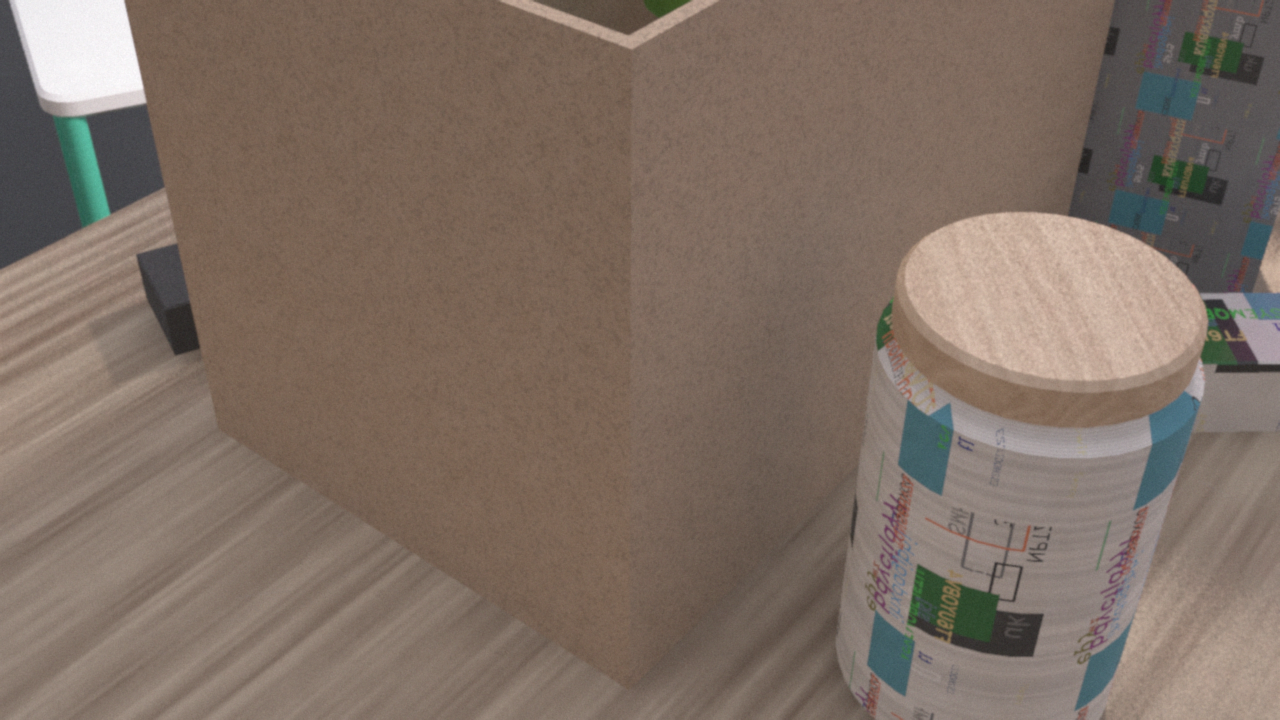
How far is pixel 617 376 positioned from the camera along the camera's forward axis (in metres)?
0.393

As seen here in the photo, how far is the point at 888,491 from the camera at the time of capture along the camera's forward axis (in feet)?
1.324

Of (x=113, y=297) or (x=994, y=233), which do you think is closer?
(x=994, y=233)

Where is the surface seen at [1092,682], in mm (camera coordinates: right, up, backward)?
(130, -93, -427)

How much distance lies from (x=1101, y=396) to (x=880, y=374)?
0.199 ft

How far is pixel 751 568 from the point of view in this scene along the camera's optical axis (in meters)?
0.508

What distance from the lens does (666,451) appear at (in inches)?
16.65

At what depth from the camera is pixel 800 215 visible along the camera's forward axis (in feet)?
1.416

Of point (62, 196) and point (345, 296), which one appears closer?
point (345, 296)

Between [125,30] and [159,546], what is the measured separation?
1456mm

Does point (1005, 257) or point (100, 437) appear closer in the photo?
point (1005, 257)

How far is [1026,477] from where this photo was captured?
0.369m

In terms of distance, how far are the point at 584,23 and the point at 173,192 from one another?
212mm

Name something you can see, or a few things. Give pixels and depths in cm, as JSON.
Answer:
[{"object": "jar", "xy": [1015, 468], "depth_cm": 36.9}]

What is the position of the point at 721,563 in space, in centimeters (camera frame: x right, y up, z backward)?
(2.7, -6.7, -48.6)

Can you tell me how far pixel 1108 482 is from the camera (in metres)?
0.370

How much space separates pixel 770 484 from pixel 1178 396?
15.5 centimetres

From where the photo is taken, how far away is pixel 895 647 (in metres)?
0.428
